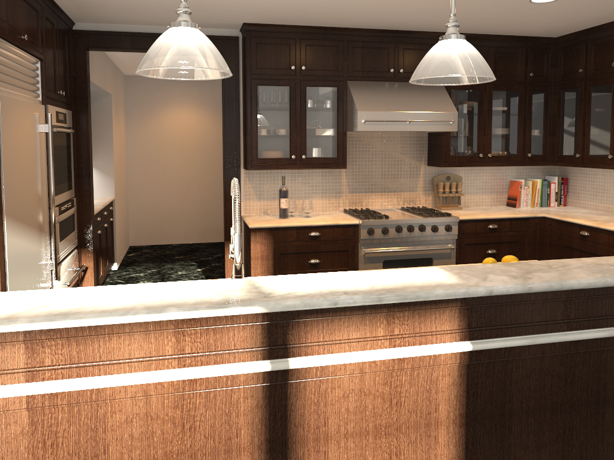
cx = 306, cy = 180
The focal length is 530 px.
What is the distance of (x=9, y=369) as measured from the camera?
4.84ft

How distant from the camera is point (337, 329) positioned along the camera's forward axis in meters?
1.69

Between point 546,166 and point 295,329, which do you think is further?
point 546,166

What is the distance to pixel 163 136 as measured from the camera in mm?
8110

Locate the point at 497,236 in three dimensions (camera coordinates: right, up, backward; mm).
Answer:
(1748, -521, -4844)

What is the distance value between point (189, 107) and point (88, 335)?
273 inches

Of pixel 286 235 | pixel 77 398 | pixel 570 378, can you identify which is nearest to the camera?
pixel 77 398

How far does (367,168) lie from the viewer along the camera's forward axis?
5150 mm

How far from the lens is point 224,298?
5.42 feet

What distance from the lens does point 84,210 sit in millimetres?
4593

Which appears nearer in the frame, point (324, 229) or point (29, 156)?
point (29, 156)

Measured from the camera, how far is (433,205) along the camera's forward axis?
5.33 m

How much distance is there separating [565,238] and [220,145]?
5.25 meters

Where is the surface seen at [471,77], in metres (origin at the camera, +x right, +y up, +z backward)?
(0.65, 0.41, -2.10)

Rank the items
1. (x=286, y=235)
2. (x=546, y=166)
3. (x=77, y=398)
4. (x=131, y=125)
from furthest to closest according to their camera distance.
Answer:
(x=131, y=125) → (x=546, y=166) → (x=286, y=235) → (x=77, y=398)

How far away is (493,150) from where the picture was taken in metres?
5.12

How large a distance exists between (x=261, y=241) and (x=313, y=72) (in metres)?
1.55

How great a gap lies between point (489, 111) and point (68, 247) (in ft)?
12.8

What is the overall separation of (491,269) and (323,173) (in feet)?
10.2

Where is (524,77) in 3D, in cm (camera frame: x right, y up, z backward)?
(211, 99, -513)

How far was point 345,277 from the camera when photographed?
6.27ft

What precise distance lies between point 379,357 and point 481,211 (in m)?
3.68
